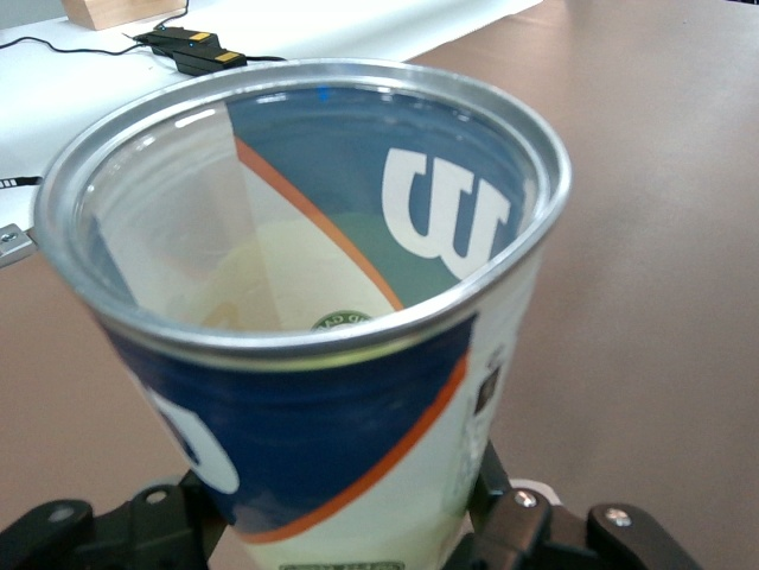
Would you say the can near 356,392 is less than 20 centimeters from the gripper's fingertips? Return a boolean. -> True
